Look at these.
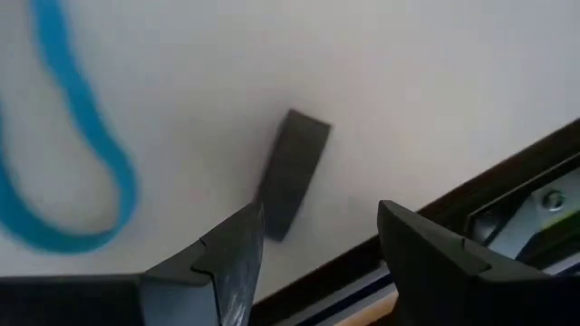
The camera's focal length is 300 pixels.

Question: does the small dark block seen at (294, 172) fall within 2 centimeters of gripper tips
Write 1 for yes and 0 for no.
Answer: 0

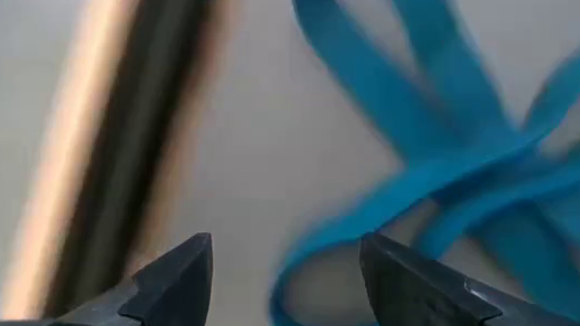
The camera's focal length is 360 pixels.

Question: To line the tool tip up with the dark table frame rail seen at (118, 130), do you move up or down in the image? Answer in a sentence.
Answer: It has to go up to point at the dark table frame rail seen at (118, 130).

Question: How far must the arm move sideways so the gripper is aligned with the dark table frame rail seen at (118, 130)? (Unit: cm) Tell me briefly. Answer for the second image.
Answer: 5.4 centimeters left, approximately.

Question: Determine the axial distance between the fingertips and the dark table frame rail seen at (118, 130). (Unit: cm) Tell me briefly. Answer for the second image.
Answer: Looks like 1.8 centimeters.

